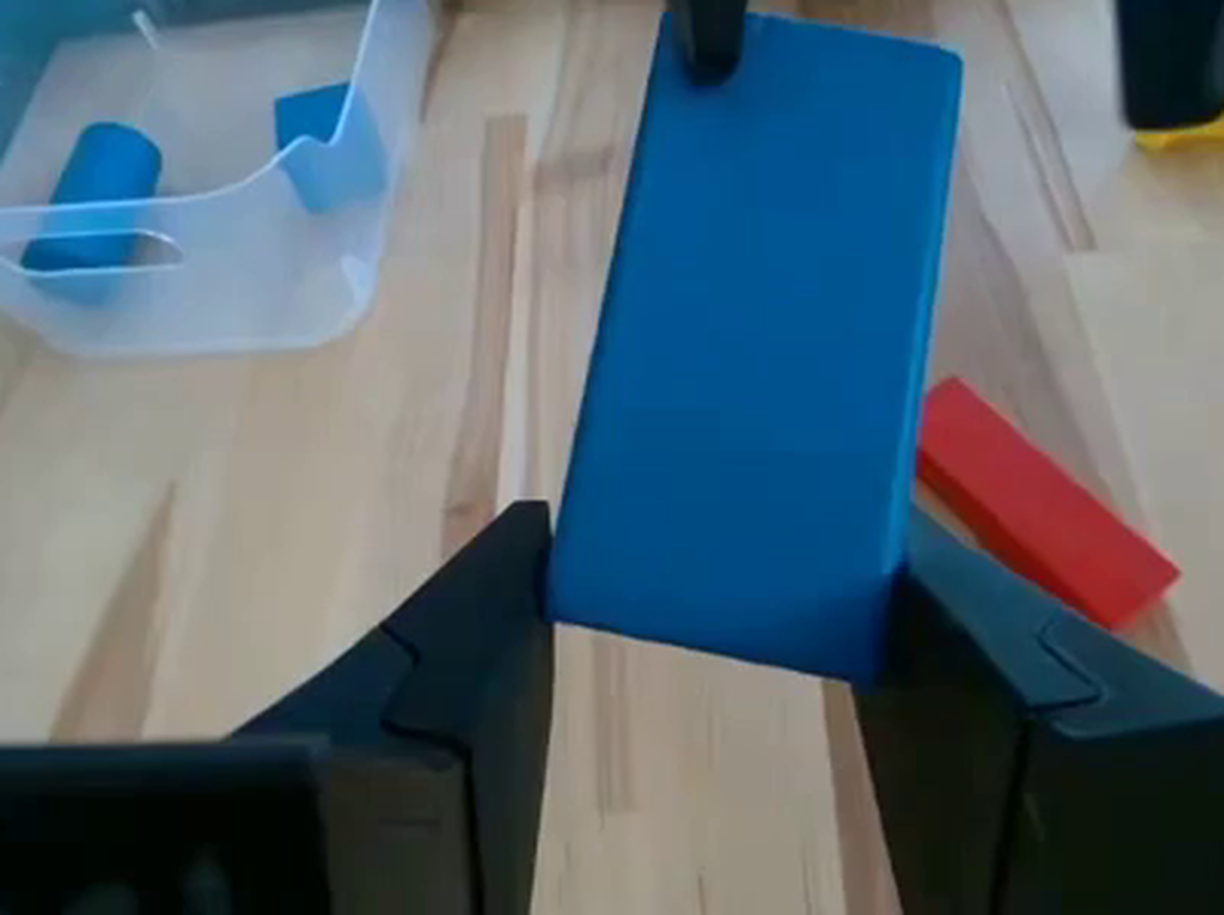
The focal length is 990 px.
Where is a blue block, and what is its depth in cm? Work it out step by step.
Position in the image: (740, 474)
Edges: (708, 649), (832, 27)
Apparent span = √((832 - 708)² + (649 - 27)²) = 634 px
Physical span ≈ 5.8 cm
Depth = focal length × physical span / apparent span = 990 × 5.8 / 634 = 9.1 cm
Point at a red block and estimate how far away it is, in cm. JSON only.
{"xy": [1033, 513], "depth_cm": 25.0}
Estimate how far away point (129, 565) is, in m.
0.29
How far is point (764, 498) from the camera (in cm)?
8.6
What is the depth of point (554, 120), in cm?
37.7
